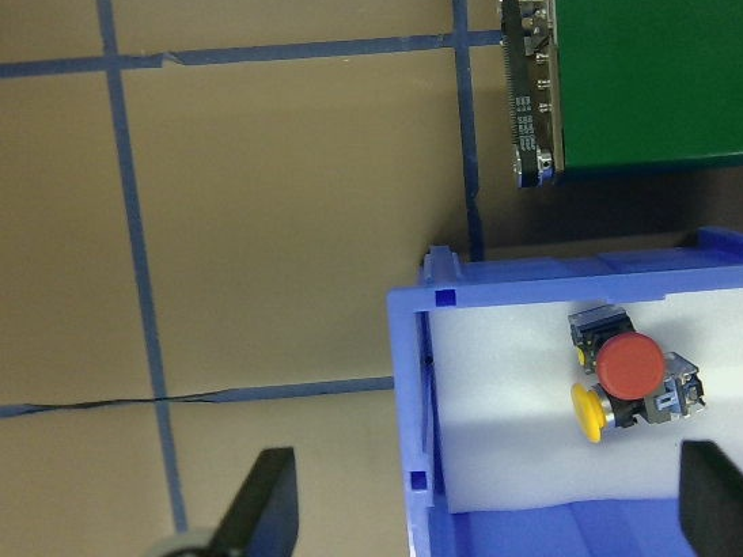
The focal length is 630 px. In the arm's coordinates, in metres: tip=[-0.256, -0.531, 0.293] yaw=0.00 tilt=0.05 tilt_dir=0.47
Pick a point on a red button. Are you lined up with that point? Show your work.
Red button: pixel (629, 370)
Going straight down, the gripper lands at: (440, 280)
Gap right in the image ≈ 0.103 m
Gap up in the image ≈ -0.038 m
Image right, in the arm's axes = (cos(yaw), sin(yaw)) = (cos(0.00), sin(0.00)) = (1.000, 0.000)
Image up, in the arm's axes = (-sin(yaw), cos(yaw)) = (0.000, 1.000)
Move = gap right * image right + gap up * image up = 0.103 * (1.000, 0.000) + (-0.038) * (0.000, 1.000) = (0.103, -0.038) m
Goal = tip + move = (-0.256, -0.531) + (0.103, -0.038) = (-0.153, -0.569) m
Length of the move = sqrt(0.103^2 + (-0.038)^2) = 0.110 m
Lined up (within 0.02 m)? 0.110 >= 0.02, so no
